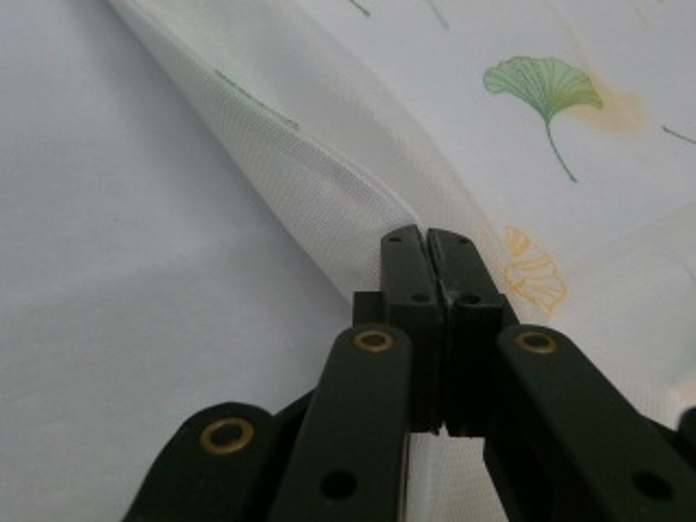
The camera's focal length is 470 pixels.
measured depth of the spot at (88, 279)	0.142 m.
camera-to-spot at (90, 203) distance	0.151 m.
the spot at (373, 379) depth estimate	0.066 m.
